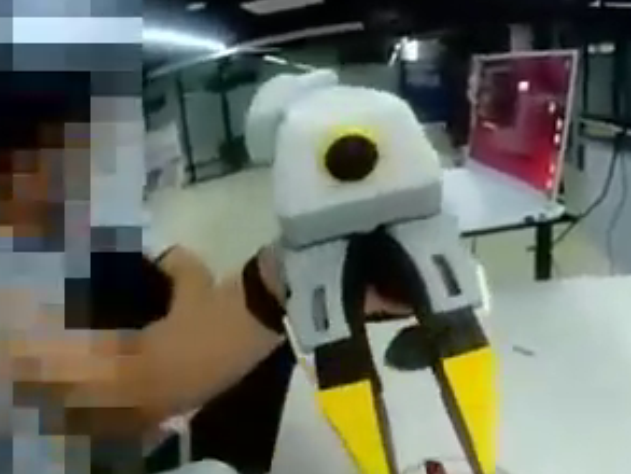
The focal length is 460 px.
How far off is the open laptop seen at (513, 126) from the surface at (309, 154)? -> About 23.6 inches
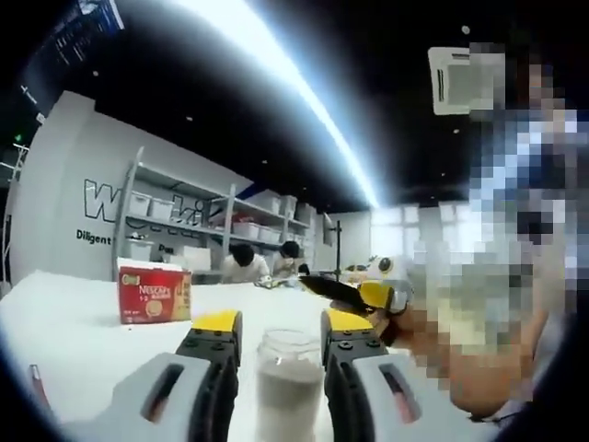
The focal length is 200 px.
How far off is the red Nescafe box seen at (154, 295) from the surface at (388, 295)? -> About 22.0 inches
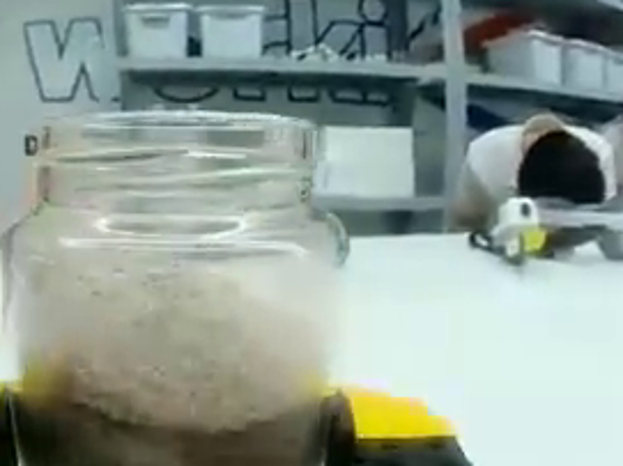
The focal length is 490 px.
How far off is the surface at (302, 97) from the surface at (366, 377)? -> About 88.7 inches
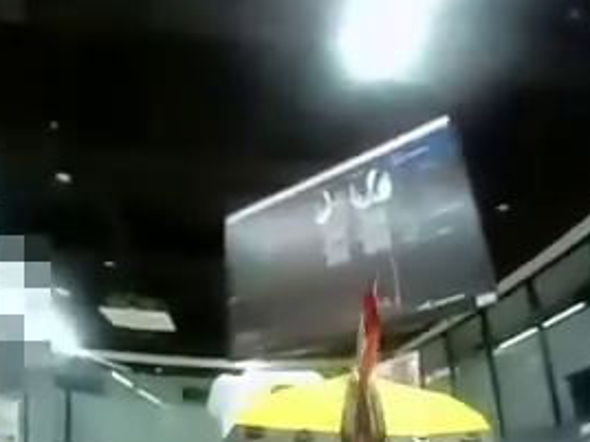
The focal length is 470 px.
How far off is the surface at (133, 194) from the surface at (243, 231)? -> About 92.8 inches
